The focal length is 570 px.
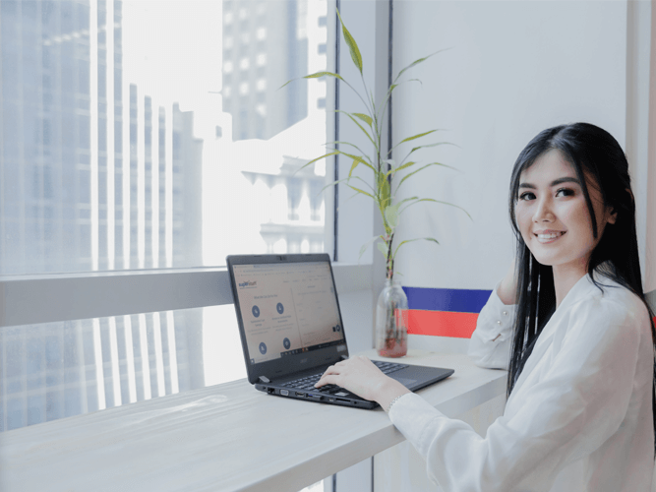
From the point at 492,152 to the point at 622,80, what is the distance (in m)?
0.40

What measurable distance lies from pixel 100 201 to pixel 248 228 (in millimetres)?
483

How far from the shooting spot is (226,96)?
159cm

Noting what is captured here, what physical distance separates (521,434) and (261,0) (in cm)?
143

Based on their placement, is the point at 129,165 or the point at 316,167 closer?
the point at 129,165

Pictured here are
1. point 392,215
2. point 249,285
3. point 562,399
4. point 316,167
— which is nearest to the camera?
point 562,399

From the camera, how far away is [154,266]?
1.40 m

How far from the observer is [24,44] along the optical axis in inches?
44.4

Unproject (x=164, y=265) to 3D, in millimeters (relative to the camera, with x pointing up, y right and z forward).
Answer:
(-48, -406, 1422)

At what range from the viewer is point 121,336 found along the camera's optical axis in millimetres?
1344

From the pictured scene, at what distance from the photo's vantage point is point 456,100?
5.92 feet

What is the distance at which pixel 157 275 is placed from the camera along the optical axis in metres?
1.17

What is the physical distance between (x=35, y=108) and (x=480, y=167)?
48.3 inches

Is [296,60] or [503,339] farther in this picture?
[296,60]

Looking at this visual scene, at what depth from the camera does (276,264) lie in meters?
1.38

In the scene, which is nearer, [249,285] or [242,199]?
[249,285]

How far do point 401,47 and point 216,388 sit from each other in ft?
4.23

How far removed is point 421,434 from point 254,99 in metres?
1.11

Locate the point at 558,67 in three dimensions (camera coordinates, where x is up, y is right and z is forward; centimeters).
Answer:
(52, 68, 166)

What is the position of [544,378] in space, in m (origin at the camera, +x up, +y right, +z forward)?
(-0.21, 0.34, 0.89)

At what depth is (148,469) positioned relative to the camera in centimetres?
76

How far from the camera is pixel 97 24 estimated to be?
126 cm

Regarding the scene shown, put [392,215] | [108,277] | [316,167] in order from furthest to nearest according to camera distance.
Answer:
[316,167], [392,215], [108,277]
